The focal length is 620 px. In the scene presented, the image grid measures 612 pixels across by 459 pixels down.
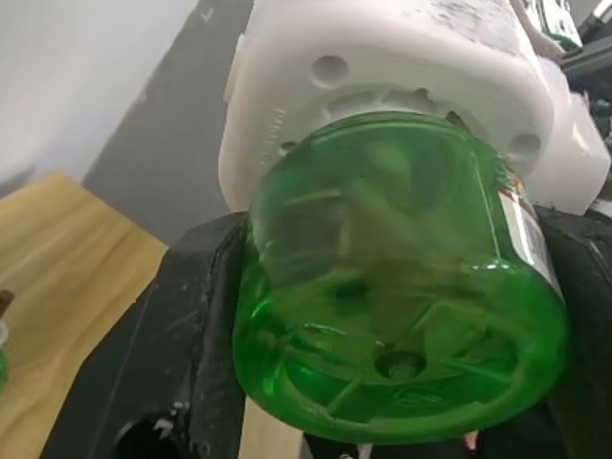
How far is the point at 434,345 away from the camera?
0.076 meters

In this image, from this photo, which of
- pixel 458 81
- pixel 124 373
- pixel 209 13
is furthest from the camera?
pixel 209 13

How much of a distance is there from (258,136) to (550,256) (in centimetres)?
4.9

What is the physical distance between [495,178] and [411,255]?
0.76 inches

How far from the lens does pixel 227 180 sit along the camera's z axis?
11.1 centimetres

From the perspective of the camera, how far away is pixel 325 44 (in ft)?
0.291

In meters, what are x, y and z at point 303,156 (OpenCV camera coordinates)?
(0.000, -0.010, 0.084)

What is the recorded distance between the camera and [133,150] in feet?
2.427

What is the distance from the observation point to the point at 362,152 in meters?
0.081

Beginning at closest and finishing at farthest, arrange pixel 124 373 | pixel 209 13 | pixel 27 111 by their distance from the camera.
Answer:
pixel 124 373 → pixel 27 111 → pixel 209 13

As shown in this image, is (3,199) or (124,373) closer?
(124,373)

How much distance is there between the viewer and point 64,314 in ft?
1.382

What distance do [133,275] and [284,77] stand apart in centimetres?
43.5

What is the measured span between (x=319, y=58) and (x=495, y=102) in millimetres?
29

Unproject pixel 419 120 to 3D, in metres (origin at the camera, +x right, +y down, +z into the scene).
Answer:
(0.015, -0.015, 0.082)

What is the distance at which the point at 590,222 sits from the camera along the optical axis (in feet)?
0.269

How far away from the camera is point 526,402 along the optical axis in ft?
0.262

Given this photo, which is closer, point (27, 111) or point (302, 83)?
point (302, 83)

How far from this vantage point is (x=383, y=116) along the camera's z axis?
0.270 feet

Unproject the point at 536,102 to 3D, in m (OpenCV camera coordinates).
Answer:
(0.036, -0.020, 0.095)

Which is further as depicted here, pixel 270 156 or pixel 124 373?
pixel 270 156

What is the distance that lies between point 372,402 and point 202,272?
28 millimetres
